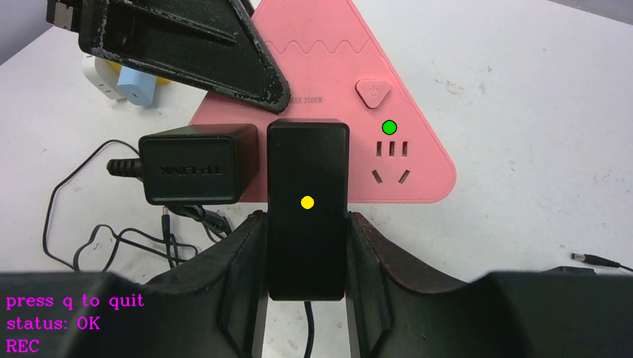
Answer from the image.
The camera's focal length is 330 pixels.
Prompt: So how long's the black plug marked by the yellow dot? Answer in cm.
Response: 6.8 cm

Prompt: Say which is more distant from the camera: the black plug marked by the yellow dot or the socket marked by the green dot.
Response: the socket

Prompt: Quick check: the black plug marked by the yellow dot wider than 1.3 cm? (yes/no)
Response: yes

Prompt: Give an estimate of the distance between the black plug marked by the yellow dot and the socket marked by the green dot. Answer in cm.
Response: 6.1 cm

